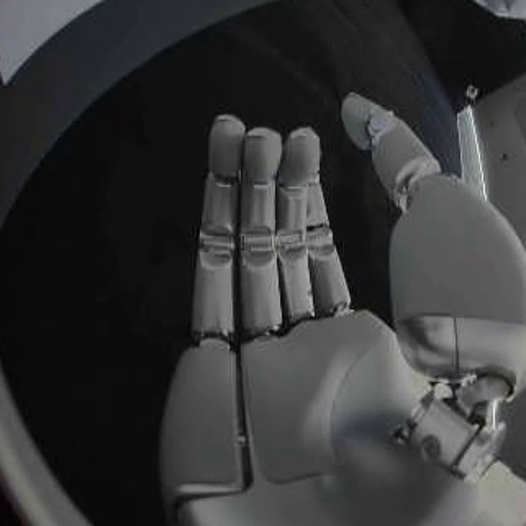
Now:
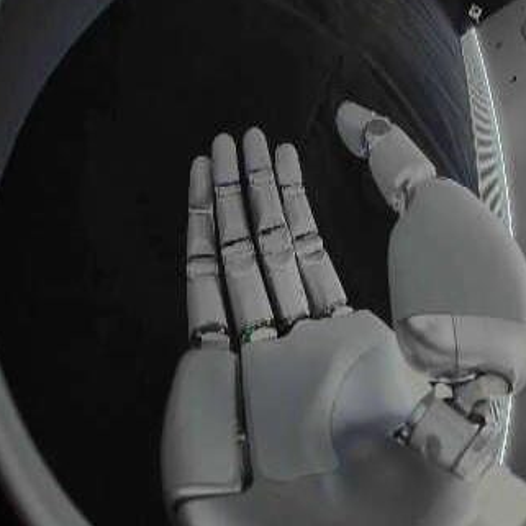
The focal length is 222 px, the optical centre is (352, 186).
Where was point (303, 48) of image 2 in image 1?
[310, 113]
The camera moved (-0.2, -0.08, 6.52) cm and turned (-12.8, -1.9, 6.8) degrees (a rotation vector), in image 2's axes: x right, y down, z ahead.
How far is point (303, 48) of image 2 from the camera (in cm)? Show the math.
In image 1: (310, 113)
Lens distortion: too large to triangulate
Estimated depth ≈ 72.8 cm
